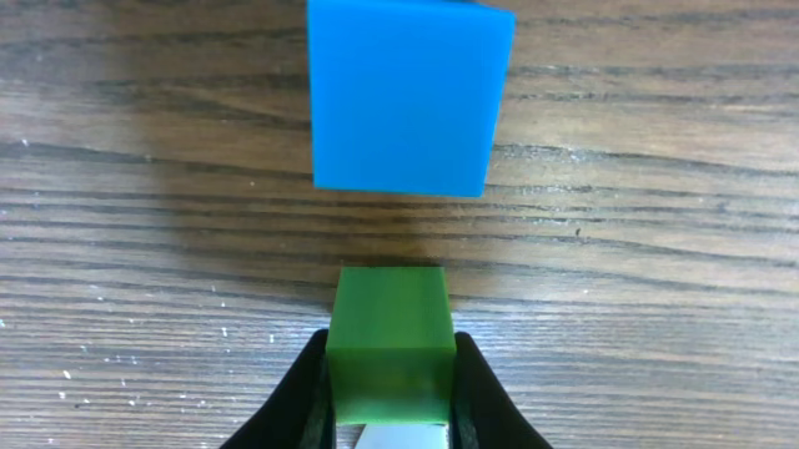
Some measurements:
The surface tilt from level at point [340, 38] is 7°.
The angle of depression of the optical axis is 60°.
